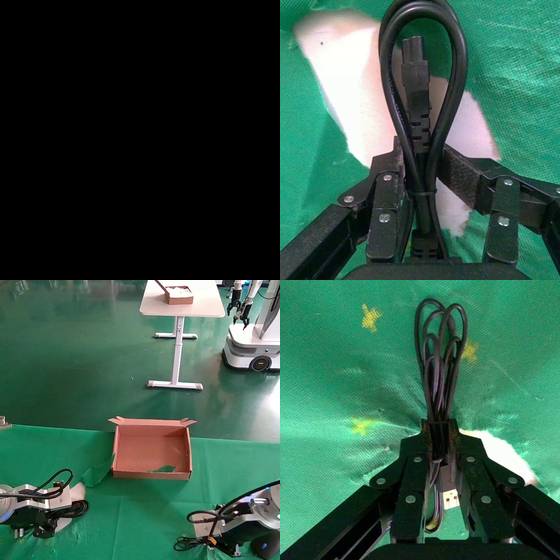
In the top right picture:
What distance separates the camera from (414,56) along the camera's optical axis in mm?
127

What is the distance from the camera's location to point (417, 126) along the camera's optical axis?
13.5cm

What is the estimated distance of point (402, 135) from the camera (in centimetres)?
13.5

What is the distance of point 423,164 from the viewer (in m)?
0.141

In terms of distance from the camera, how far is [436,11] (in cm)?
11.7

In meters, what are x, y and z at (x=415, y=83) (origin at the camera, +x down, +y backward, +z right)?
(-0.028, -0.128, -0.003)

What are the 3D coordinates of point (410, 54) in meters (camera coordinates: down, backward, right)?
(-0.043, -0.127, -0.005)

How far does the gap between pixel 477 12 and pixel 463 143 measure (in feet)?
0.232

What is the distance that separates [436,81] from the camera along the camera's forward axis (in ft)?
0.465

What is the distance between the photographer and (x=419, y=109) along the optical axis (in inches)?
5.21

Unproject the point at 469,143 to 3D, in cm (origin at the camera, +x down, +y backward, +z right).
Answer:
(0.2, -15.2, 2.9)

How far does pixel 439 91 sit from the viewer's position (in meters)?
0.143

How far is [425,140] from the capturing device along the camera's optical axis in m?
0.136
